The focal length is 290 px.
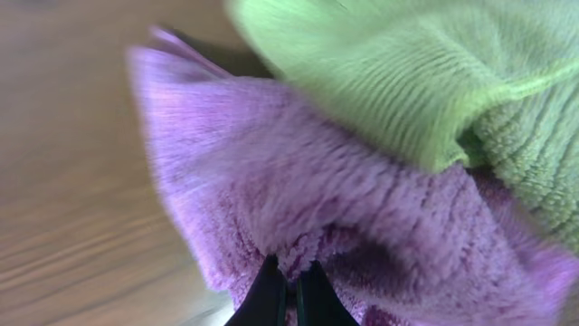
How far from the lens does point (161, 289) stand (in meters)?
0.178

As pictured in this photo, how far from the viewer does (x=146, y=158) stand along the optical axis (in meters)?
0.182

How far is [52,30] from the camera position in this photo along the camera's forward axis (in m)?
0.197

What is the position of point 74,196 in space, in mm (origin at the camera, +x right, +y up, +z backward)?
(-140, -23, -191)

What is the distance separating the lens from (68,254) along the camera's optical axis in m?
0.192

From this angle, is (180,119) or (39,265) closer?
(180,119)

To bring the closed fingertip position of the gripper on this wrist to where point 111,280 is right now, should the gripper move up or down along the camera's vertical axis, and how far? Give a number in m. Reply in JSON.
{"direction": "down", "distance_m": 0.041}

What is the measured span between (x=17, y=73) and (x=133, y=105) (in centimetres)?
9.5

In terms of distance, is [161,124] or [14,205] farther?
[14,205]

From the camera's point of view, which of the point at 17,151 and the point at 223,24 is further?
the point at 17,151

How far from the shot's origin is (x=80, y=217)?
7.48 inches

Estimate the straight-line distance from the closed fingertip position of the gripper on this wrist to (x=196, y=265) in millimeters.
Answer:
99

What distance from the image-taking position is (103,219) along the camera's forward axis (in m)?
0.187

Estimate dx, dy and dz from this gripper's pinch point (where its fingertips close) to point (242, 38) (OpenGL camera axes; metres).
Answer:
(-0.026, 0.107, -0.076)

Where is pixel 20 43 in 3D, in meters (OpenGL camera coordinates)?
(-0.185, 0.081, -0.202)

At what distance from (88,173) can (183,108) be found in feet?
0.274

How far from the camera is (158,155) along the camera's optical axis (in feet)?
0.575

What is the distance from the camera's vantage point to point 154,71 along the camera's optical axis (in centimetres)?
17.8

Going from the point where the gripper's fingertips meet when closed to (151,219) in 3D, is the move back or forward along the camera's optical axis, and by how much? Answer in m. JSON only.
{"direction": "forward", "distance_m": 0.085}

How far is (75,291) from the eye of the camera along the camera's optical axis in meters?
0.190

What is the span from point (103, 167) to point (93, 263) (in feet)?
0.205

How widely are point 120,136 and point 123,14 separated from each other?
7.9 centimetres

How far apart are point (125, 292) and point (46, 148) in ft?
0.363

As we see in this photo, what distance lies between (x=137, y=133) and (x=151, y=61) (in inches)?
1.80

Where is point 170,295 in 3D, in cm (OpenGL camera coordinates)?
(-7.1, -8.1, -17.7)
